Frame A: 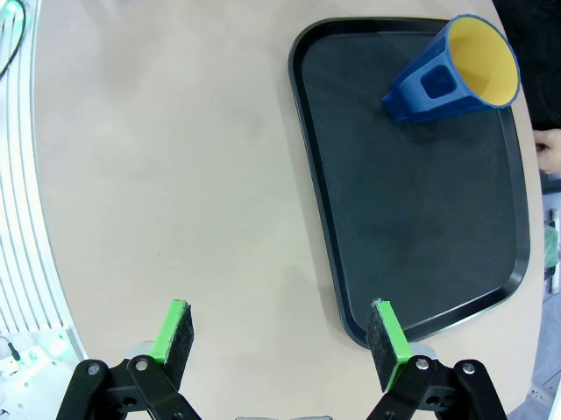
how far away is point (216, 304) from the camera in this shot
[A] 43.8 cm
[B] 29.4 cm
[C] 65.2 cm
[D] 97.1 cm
[B] 29.4 cm
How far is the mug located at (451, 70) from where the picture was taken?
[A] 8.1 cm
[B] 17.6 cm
[B] 17.6 cm
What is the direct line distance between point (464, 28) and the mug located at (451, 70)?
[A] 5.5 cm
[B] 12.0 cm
[A] 5.5 cm
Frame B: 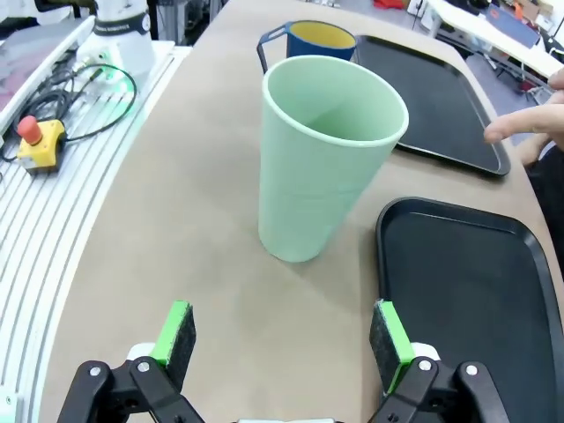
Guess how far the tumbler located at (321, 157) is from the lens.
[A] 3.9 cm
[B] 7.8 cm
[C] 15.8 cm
[C] 15.8 cm
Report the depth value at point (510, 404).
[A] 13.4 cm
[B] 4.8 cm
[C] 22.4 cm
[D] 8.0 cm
[C] 22.4 cm
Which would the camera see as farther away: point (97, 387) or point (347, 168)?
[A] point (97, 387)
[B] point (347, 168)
[B] point (347, 168)
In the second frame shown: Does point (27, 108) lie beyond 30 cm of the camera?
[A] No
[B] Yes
[B] Yes
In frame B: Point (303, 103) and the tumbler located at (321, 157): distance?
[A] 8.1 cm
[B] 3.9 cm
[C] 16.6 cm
[A] 8.1 cm
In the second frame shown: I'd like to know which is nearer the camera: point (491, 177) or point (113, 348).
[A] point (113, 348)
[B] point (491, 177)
[A] point (113, 348)
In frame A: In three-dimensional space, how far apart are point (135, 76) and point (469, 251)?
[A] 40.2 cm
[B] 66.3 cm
[A] 40.2 cm
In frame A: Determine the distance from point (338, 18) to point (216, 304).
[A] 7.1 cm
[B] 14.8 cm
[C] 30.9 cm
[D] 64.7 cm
[C] 30.9 cm
